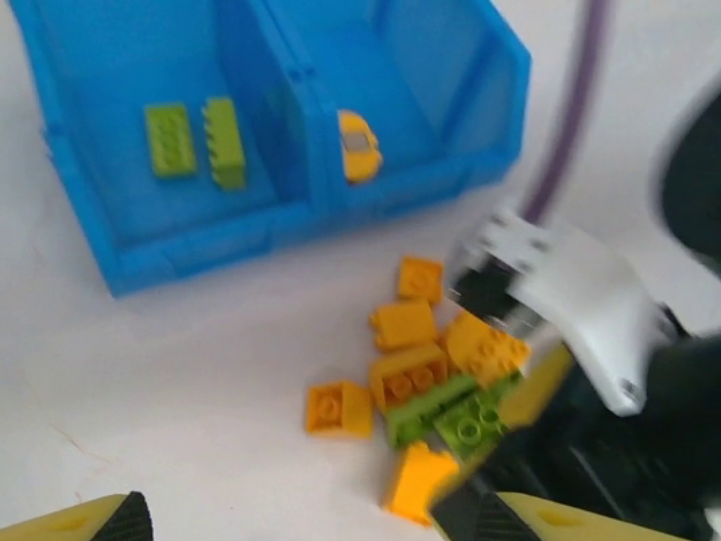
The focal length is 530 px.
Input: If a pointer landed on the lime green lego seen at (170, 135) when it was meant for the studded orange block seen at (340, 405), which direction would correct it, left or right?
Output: right
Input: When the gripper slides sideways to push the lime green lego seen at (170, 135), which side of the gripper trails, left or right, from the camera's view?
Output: right
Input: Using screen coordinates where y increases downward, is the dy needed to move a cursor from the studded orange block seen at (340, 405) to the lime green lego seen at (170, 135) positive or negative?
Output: negative
